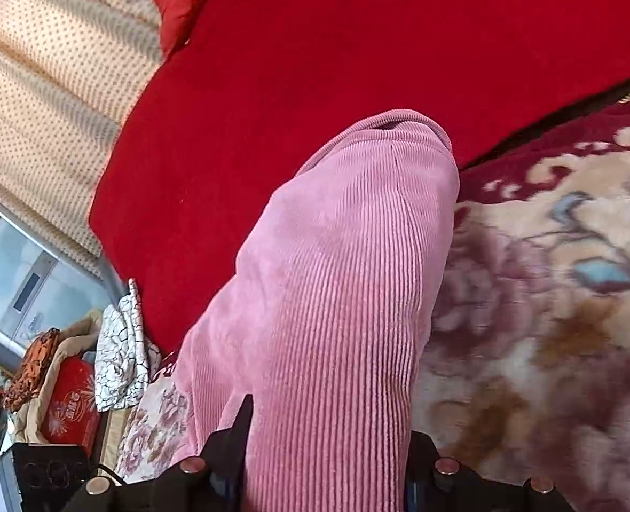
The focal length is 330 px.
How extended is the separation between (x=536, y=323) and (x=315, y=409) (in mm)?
162

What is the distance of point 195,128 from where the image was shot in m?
0.558

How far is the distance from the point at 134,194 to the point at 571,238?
0.835 metres

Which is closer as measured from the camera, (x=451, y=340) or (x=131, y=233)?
(x=451, y=340)

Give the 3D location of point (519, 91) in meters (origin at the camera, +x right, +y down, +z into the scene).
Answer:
(0.218, -0.193, 0.277)

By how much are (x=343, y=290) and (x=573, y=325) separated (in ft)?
0.492

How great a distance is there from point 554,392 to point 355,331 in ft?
0.434

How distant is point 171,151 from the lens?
606 mm

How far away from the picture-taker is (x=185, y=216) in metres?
0.628

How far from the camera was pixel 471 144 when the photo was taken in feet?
1.072

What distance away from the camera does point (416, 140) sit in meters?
0.180

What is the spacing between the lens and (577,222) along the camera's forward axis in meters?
0.179

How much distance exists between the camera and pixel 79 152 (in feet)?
2.972

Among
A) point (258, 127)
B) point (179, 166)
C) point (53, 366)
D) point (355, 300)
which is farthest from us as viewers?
point (53, 366)

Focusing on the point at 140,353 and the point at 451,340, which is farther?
the point at 140,353

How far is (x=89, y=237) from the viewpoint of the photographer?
3.855 feet

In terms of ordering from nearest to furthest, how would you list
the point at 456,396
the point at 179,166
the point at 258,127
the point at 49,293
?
1. the point at 456,396
2. the point at 258,127
3. the point at 179,166
4. the point at 49,293

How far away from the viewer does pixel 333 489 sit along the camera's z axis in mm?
62

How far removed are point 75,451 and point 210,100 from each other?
1.821 feet

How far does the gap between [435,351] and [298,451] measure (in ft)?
0.545

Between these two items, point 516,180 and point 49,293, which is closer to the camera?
point 516,180

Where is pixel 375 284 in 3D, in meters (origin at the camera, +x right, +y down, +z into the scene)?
(0.019, 0.009, 0.102)

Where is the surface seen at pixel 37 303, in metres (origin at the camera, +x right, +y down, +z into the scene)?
(-1.185, 0.134, 1.018)
